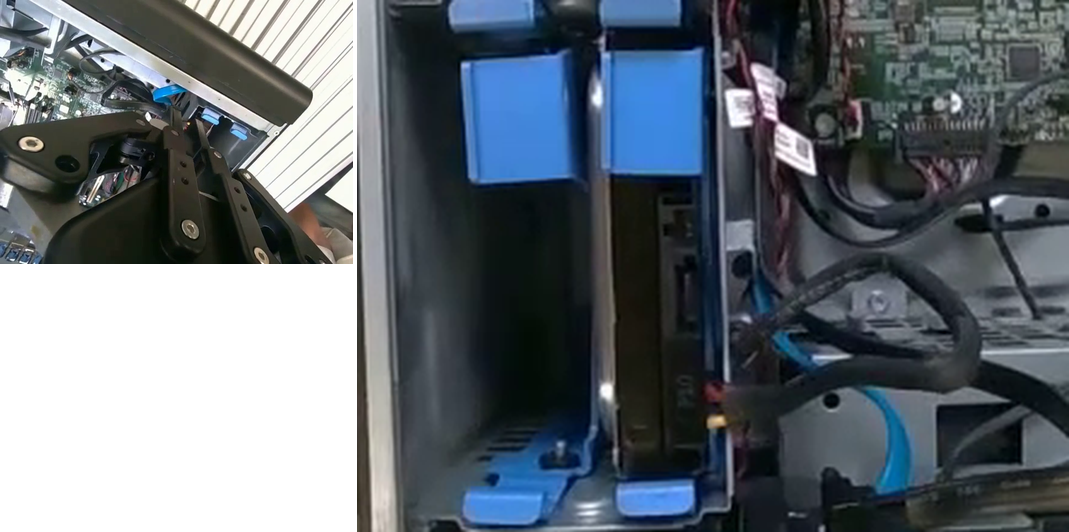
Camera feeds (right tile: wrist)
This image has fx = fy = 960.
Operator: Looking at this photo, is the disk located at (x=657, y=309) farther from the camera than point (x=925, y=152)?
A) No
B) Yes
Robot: A)
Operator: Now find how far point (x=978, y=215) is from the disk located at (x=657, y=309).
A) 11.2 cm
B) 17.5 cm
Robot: B)
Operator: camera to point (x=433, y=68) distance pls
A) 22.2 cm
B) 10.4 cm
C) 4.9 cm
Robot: A)
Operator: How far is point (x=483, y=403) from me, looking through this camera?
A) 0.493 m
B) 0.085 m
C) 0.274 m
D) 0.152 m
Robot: C)
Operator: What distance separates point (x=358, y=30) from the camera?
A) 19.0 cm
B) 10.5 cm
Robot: A)
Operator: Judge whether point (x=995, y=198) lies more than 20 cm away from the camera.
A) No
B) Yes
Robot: B)
